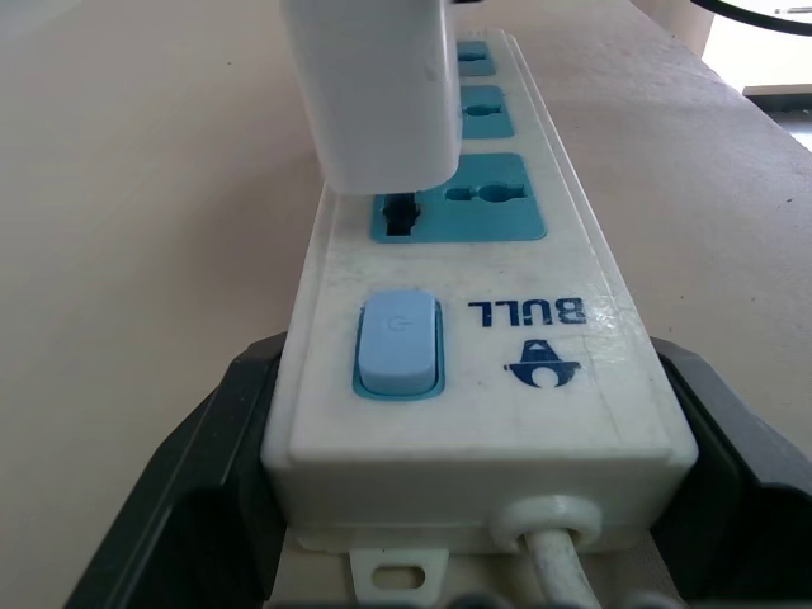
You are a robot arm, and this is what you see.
- How far does the power strip lie from the point of view of this shot? (Unit: centimeters) Format: JSON
- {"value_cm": 7.9}
- Would you mind estimating how wide the pale blue switch is? (Unit: centimeters) Format: JSON
- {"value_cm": 1.1}
